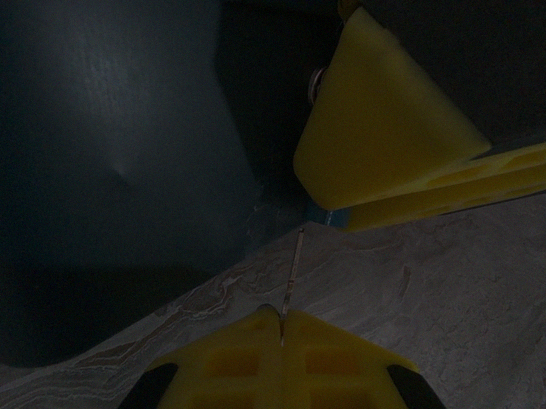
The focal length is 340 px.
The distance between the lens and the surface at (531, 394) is 20.7 cm.
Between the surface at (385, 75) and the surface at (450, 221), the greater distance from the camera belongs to the surface at (450, 221).
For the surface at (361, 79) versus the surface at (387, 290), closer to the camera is the surface at (361, 79).
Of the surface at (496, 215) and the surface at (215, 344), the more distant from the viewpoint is the surface at (496, 215).
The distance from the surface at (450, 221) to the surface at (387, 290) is 9.9 cm.
